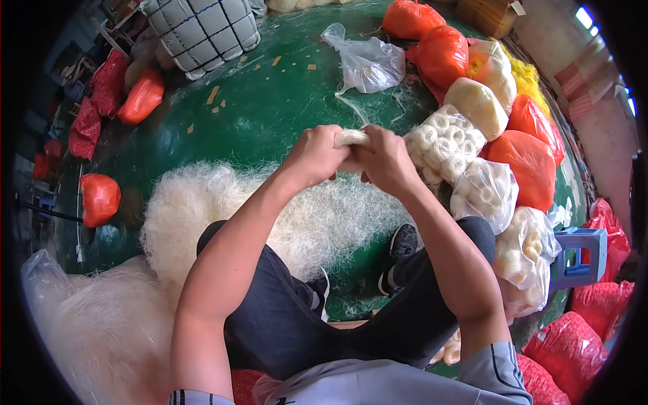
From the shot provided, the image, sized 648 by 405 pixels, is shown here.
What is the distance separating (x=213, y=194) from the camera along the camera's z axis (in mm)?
635

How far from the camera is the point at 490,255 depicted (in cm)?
29.1

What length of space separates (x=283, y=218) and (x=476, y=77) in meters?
1.332

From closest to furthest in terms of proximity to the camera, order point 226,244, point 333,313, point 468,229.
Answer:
point 226,244, point 468,229, point 333,313

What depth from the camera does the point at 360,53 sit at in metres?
0.923

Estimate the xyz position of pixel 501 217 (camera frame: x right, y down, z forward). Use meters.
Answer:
(0.625, 0.051, 0.560)

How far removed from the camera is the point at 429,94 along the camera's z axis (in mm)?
926

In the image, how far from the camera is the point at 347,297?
30.25 inches

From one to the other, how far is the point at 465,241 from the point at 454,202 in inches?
23.18

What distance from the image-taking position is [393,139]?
274 millimetres

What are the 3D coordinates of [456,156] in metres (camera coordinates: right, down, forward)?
(0.499, -0.186, 0.691)

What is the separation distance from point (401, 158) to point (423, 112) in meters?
0.858

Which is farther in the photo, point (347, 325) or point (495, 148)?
point (495, 148)

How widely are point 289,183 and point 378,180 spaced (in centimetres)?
12.2

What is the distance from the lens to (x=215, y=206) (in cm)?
63.1

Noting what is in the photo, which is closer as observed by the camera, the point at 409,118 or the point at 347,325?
the point at 347,325

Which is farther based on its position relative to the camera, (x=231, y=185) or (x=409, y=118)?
(x=409, y=118)

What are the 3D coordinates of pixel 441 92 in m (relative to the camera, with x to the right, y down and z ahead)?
(0.594, -0.589, 0.866)

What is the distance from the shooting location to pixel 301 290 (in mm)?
546

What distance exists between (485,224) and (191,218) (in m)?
0.811

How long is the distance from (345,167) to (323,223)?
1.636 ft

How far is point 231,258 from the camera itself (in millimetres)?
230

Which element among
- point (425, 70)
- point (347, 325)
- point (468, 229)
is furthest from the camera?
point (425, 70)
